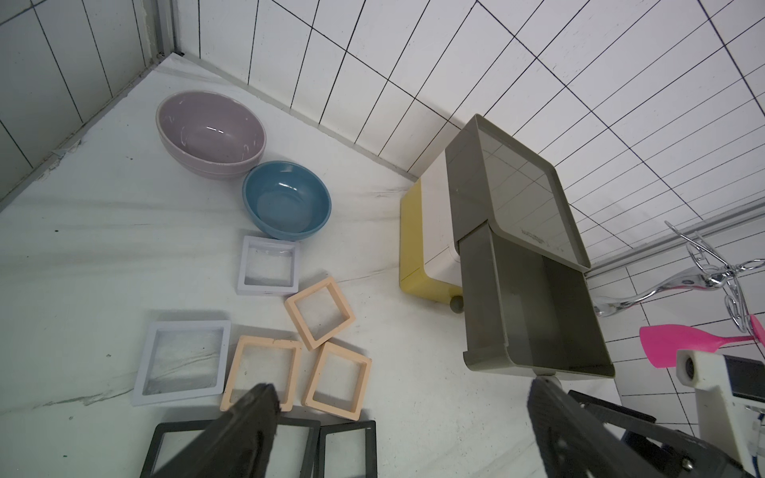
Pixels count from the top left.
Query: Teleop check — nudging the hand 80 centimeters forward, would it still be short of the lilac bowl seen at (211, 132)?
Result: No
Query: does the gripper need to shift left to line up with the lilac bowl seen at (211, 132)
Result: Yes
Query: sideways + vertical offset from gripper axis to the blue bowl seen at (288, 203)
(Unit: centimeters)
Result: 16.3 left, 5.2 down
